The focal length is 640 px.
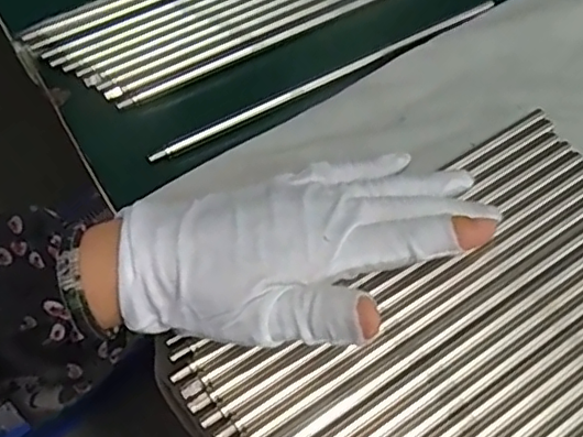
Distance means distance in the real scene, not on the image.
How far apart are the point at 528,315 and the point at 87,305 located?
0.189m

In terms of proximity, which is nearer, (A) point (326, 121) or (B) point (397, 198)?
(B) point (397, 198)

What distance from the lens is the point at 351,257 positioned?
0.260m

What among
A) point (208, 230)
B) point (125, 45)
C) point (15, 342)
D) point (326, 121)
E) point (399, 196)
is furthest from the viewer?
point (125, 45)

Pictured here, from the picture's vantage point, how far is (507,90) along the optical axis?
35.6cm

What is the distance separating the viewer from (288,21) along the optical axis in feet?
1.305

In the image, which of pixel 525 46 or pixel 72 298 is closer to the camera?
pixel 72 298

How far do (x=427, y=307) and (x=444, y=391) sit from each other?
1.50 inches

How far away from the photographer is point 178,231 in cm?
26.4

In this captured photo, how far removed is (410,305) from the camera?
0.942ft

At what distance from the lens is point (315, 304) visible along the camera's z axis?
0.241m

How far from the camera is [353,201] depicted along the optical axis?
0.930 feet

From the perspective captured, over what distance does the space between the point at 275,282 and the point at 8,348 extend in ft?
0.337

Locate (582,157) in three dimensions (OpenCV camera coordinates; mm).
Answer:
(150, -31, 329)

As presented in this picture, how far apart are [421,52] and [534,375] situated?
0.195 meters

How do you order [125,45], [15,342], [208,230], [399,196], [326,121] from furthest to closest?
[125,45] > [326,121] > [399,196] > [208,230] > [15,342]

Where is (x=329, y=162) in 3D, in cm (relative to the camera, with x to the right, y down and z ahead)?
(1.9, -2.8, 32.2)

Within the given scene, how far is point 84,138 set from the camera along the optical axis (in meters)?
0.356

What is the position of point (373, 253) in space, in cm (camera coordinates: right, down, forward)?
(3.3, 1.4, 26.1)

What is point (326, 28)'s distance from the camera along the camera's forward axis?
399 millimetres

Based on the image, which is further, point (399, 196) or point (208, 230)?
point (399, 196)

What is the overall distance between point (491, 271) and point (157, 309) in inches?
5.96

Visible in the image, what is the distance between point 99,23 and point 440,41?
20.9 cm
